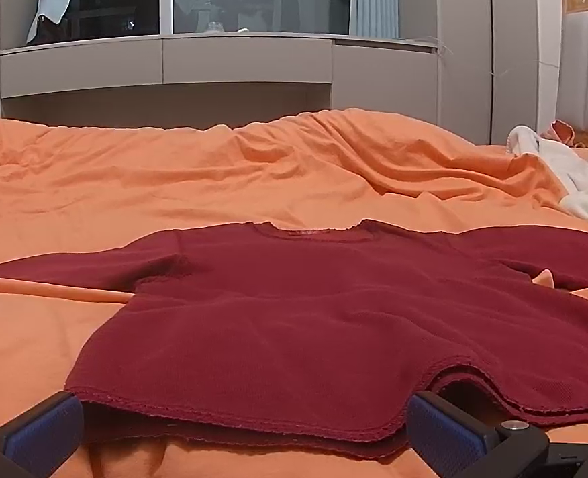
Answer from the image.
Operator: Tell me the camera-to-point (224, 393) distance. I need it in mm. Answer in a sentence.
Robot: The camera is separated from point (224, 393) by 197 millimetres.
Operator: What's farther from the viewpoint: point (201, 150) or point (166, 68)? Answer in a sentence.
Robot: Of point (201, 150) and point (166, 68), the more remote from the camera is point (166, 68).
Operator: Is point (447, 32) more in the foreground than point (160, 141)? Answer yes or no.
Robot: No
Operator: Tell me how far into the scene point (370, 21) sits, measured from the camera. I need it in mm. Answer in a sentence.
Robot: Along the camera's viewing axis, point (370, 21) is 2353 millimetres out.
